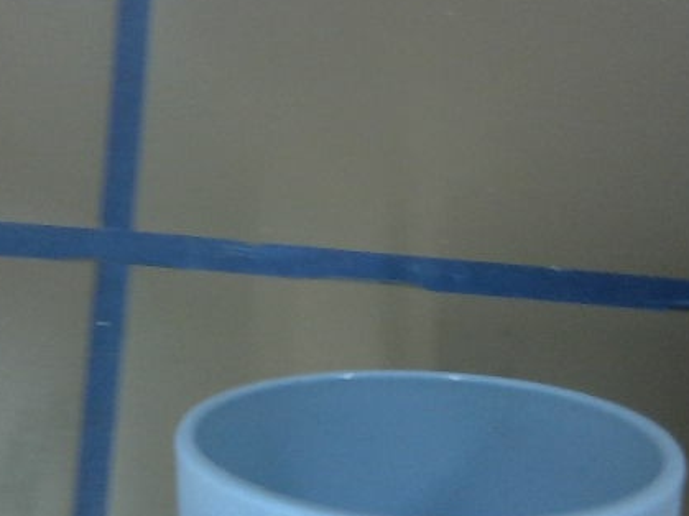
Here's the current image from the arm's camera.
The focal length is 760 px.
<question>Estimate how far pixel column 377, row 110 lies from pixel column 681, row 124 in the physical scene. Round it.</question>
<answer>9 centimeters</answer>
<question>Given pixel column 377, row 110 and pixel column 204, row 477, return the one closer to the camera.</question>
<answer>pixel column 204, row 477</answer>
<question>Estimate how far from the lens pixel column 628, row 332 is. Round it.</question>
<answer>22 centimeters</answer>
